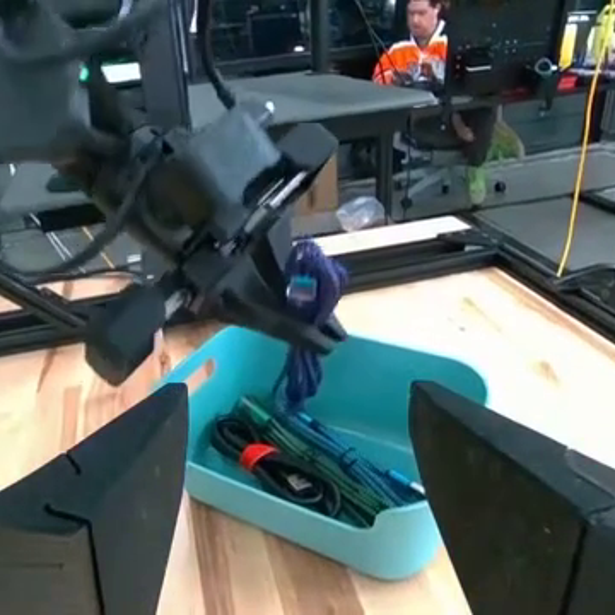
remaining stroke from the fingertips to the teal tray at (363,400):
0.277 meters
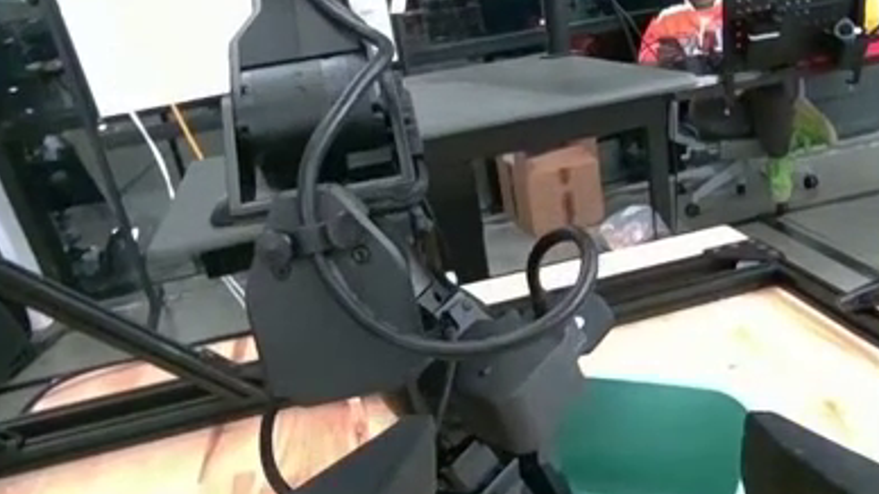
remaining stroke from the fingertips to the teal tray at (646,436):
0.297 meters
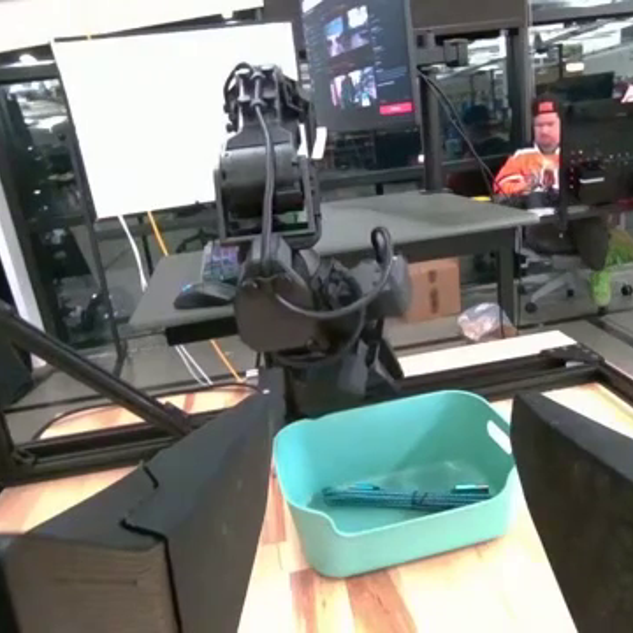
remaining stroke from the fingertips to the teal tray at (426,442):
0.366 meters
